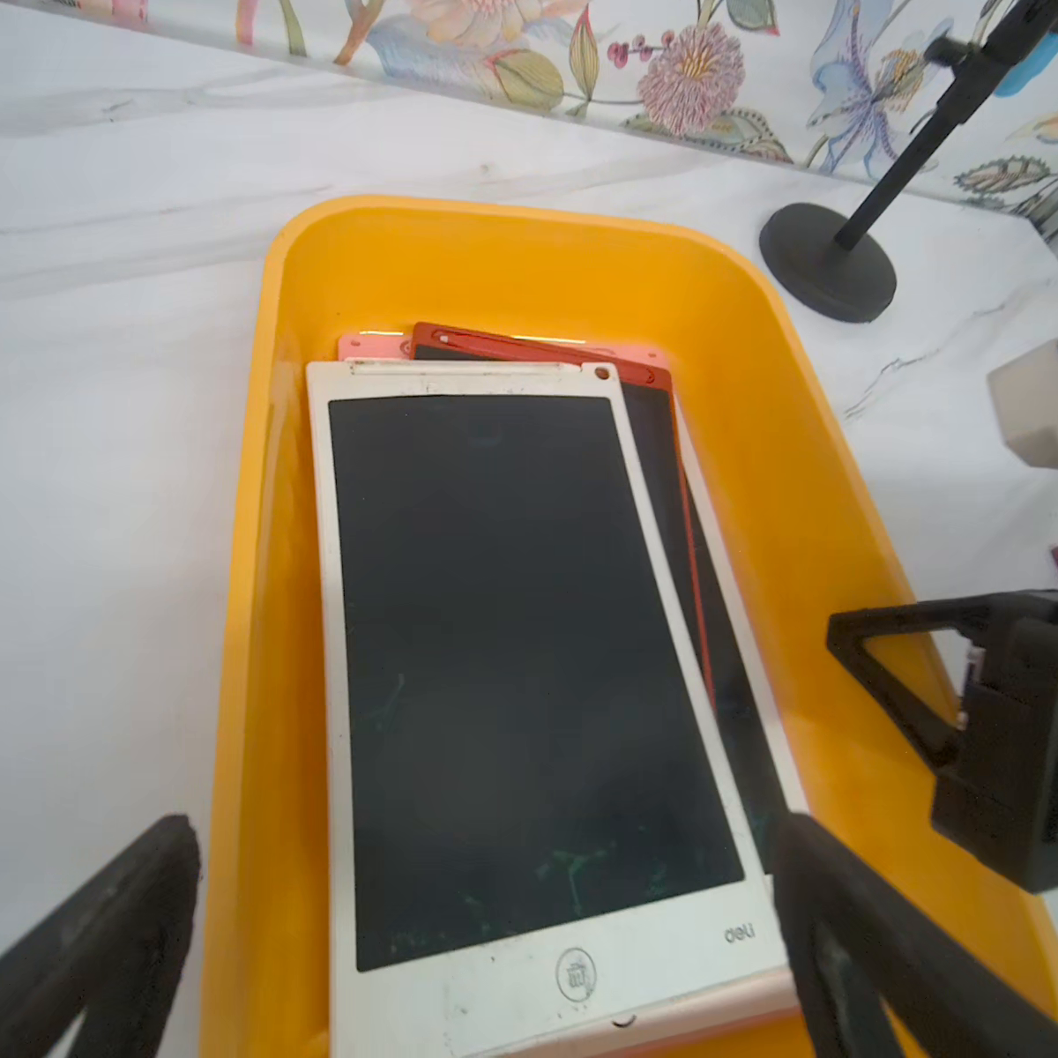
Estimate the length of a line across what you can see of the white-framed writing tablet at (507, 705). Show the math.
Real span ≈ 15.4 cm
Edge pixels: (327, 713), (710, 698)
Span in the image = √((710 − 327)² + (713 − 698)²) = 383 px
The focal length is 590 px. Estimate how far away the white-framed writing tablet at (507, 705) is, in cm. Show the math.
Distance = focal length × real span ÷ span in the image = 590 × 15.4 ÷ 383 = 23.7 cm
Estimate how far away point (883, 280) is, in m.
0.459
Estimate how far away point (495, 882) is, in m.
0.203
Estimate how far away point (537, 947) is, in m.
0.198
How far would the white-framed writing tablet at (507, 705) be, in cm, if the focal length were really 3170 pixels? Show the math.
Distance = focal length × real span ÷ span in the image = 3170 × 15.4 ÷ 383 = 127.5 cm
